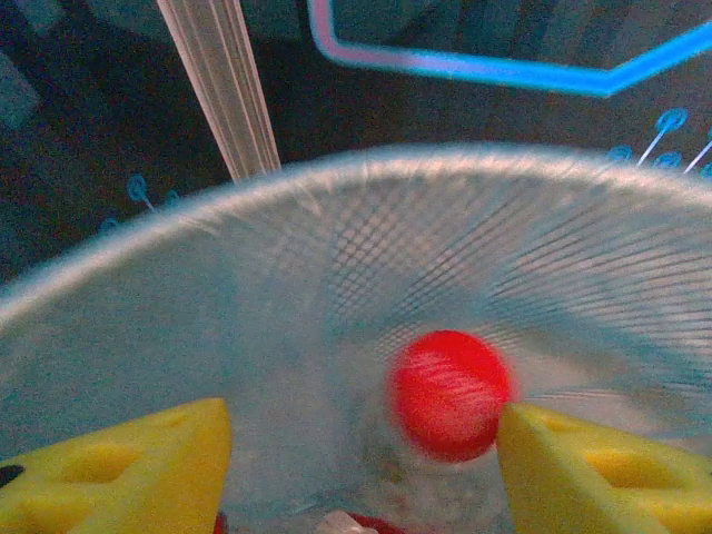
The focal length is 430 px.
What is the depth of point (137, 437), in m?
0.07
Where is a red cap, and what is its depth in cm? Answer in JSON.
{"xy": [451, 386], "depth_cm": 9.9}
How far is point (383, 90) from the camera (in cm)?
34.7
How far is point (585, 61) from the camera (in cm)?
29.0
